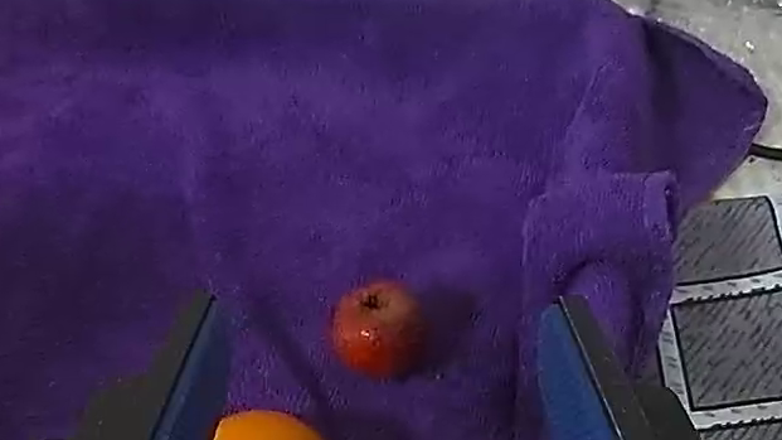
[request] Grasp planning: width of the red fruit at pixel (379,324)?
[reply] I'd say 2.2 cm.
